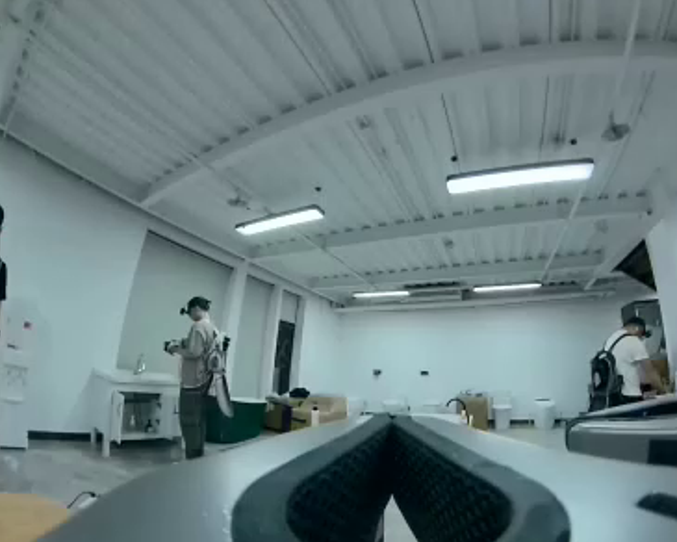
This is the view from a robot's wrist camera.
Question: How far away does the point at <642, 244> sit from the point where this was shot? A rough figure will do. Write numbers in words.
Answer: two hundred fifty-six centimetres

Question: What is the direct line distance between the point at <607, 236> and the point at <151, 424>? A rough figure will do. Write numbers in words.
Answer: six hundred seven centimetres

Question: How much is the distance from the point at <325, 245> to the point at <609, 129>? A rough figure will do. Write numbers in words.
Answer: three hundred twenty-nine centimetres

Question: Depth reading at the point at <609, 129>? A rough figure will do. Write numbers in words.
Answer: one hundred sixteen centimetres

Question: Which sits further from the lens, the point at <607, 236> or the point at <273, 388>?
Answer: the point at <273, 388>

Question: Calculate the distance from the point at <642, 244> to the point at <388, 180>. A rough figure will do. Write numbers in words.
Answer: three hundred seventy-five centimetres

